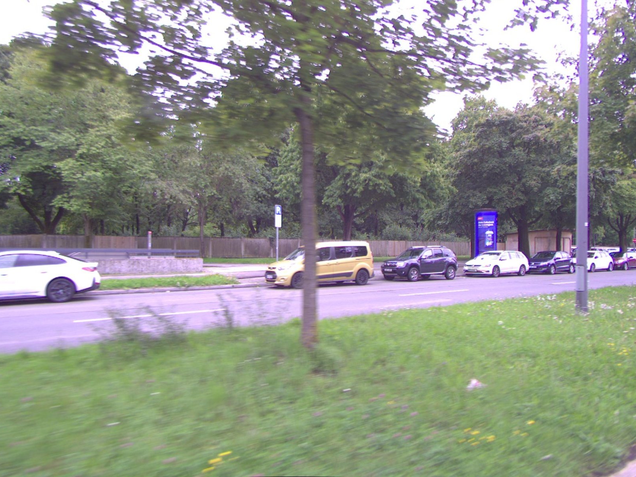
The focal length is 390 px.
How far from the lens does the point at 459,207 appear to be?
114 ft

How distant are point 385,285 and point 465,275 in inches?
317

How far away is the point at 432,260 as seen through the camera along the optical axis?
19637 mm

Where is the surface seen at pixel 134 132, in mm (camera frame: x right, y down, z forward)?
(-1999, -1105, 4160)

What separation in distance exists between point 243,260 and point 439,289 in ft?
51.4

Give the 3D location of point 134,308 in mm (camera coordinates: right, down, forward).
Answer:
(-4138, 1513, 8623)

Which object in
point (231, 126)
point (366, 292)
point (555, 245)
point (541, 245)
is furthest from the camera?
point (541, 245)

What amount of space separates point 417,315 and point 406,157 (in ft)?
9.32

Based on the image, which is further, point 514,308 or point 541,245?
point 541,245

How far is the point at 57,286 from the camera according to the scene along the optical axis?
10806mm

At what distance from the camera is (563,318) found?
268 inches

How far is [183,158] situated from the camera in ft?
89.0

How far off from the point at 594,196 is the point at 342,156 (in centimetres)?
2925

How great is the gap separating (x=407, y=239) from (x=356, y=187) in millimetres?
27339

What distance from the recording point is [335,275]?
1600 cm

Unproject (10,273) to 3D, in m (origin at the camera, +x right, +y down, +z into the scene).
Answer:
(-8.34, 0.90, 10.18)

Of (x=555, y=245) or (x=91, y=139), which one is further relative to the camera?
(x=555, y=245)

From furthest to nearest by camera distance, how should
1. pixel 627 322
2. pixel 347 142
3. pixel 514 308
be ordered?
pixel 514 308
pixel 627 322
pixel 347 142

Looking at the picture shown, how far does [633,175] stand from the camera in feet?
119

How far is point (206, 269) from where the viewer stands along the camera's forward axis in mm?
18232

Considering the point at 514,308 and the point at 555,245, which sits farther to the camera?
the point at 555,245

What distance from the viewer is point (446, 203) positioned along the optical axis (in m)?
35.3

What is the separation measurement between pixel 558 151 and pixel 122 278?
1157 inches
